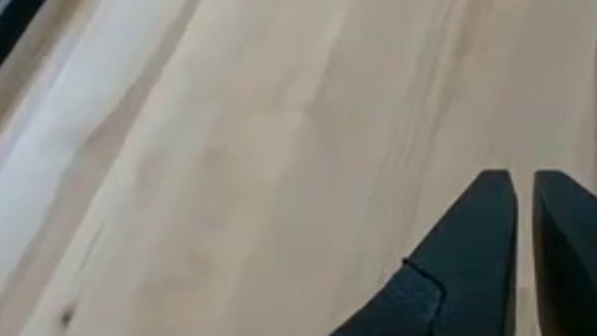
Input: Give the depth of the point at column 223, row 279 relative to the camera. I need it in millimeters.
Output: 356 millimeters
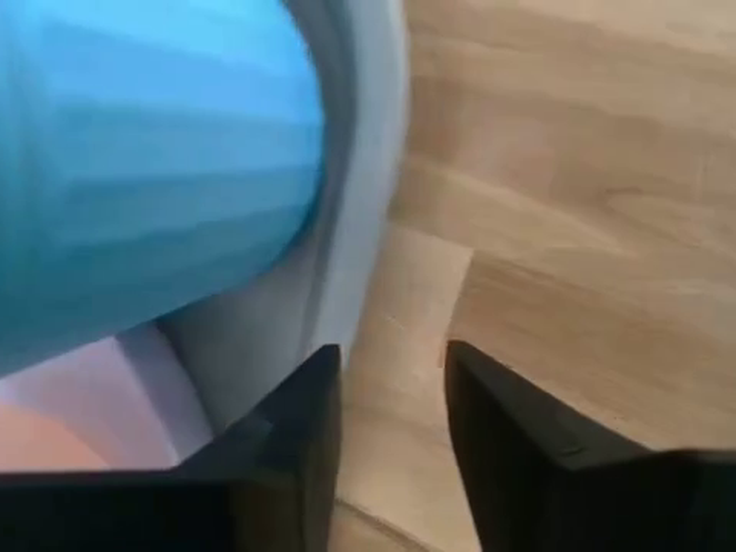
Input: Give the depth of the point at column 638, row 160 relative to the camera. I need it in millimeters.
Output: 105 millimeters
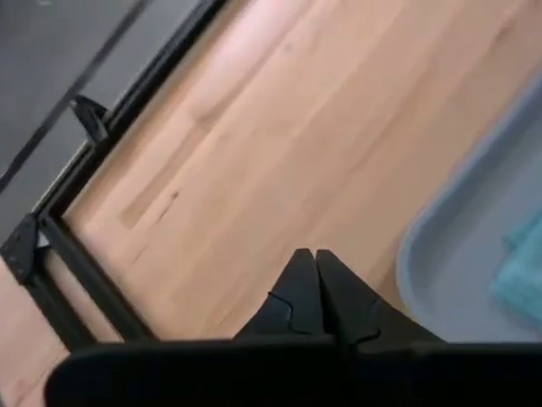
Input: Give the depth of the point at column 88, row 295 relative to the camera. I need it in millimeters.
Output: 400 millimeters
